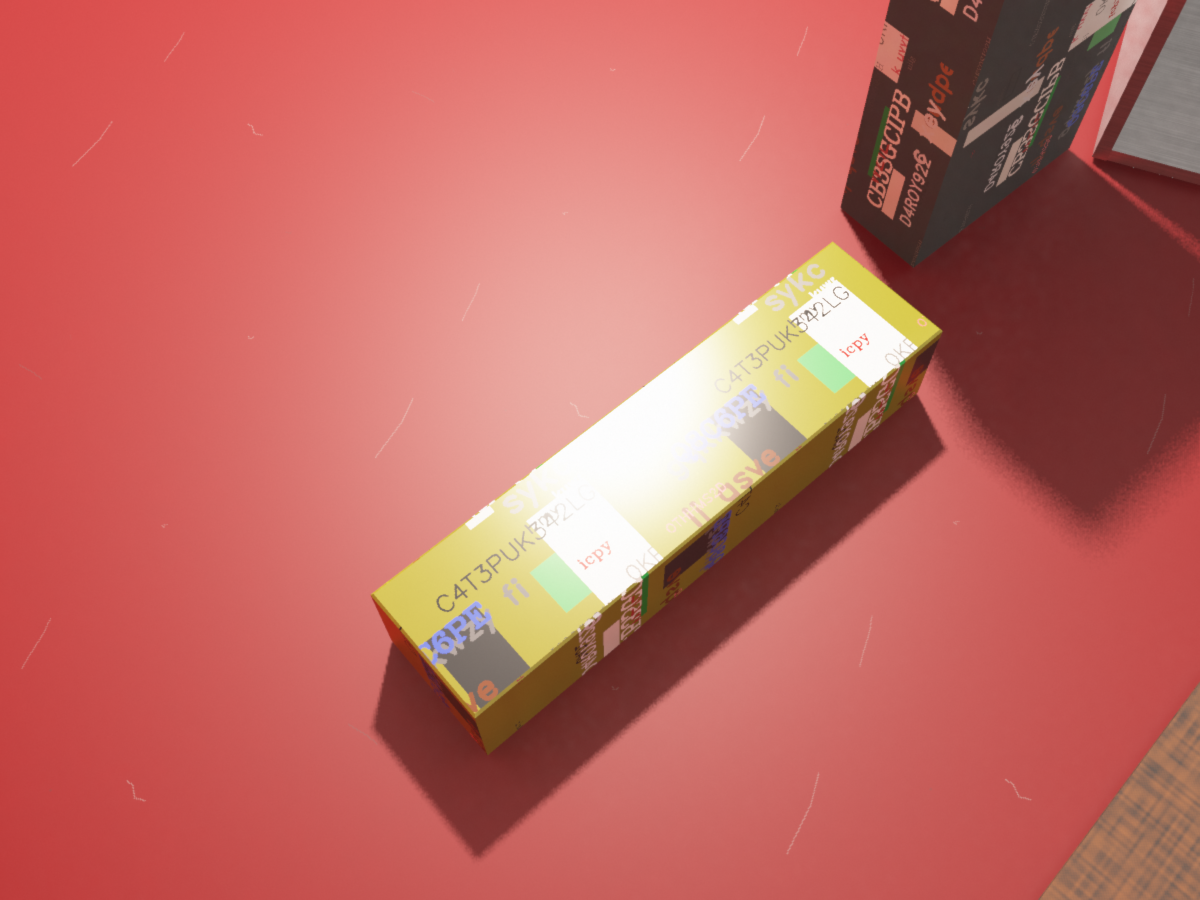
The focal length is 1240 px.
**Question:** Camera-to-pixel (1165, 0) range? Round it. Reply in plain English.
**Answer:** Pixel (1165, 0) sits about 41cm away.

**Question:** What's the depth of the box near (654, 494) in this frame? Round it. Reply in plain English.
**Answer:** Somewhere near 37cm.

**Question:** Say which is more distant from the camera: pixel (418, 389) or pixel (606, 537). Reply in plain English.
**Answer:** It would be pixel (418, 389).

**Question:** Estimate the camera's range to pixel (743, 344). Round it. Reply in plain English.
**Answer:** It's 39cm away.

